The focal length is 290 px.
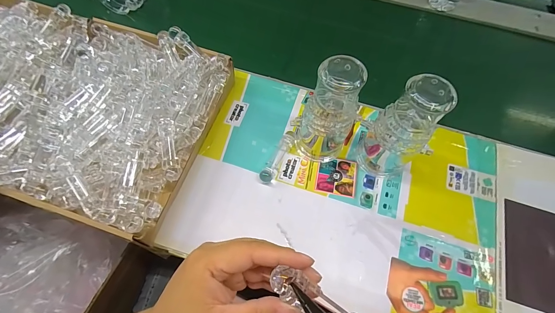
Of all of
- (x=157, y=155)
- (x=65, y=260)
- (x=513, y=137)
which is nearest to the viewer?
(x=157, y=155)

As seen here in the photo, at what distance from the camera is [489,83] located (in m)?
0.766

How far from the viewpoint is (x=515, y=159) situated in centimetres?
48.2

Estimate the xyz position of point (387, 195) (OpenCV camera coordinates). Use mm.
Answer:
(169, 60, 448)

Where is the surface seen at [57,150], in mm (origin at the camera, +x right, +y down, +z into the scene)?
(-294, -8, 388)

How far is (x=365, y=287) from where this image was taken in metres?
0.393

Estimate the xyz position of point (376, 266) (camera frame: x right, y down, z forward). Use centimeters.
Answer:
(13.8, 15.2, 40.2)

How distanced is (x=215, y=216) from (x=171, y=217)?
64 mm

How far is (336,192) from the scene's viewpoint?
44.8 centimetres

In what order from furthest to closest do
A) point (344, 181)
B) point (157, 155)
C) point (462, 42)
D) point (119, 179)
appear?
point (462, 42)
point (344, 181)
point (157, 155)
point (119, 179)

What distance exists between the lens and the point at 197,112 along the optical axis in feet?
1.460

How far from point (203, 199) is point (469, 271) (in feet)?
1.287

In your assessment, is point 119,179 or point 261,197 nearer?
point 119,179

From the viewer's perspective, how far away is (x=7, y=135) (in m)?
0.404

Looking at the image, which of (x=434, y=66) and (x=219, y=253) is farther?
(x=434, y=66)

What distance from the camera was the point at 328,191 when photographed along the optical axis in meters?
0.448

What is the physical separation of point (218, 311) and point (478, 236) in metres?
0.403

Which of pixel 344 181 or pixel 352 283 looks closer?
pixel 352 283

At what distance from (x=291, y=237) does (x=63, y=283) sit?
19.77 inches

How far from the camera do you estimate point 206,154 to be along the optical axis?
467 mm

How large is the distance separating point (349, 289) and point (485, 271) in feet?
0.633

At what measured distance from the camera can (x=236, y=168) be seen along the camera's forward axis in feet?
1.521

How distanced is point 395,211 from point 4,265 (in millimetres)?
745
